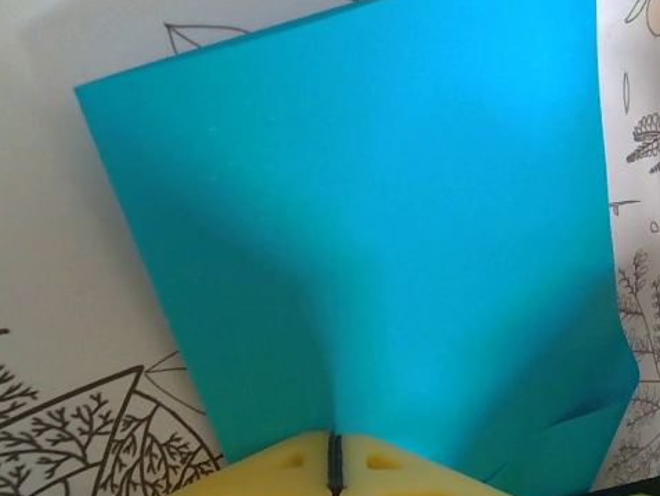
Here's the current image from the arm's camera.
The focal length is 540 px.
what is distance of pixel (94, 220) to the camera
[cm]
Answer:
That's 6.9 cm.
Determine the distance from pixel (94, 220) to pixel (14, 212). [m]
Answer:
Straight line: 0.009 m.
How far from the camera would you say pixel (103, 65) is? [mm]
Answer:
Roughly 66 mm from the viewpoint.
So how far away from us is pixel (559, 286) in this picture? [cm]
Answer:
Roughly 11.9 cm.
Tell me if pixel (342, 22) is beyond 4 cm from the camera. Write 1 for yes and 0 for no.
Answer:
1
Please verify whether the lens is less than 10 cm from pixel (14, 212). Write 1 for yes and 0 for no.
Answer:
1
